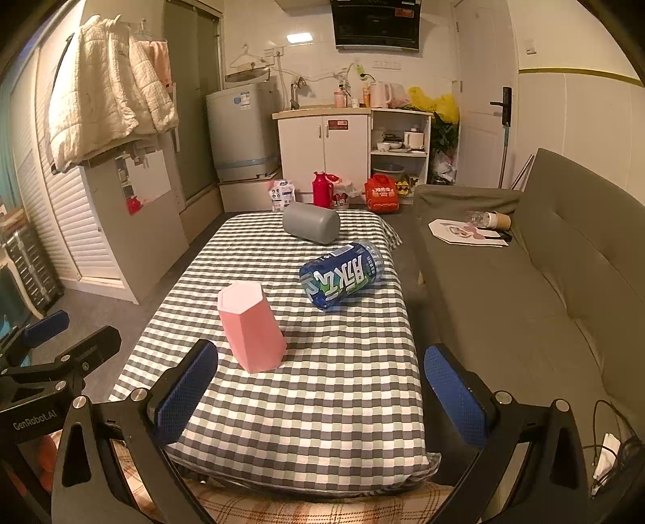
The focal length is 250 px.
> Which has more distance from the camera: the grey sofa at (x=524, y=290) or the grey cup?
The grey sofa
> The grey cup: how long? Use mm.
119 mm
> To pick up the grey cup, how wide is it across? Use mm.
70 mm
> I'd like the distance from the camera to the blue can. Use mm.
328 mm
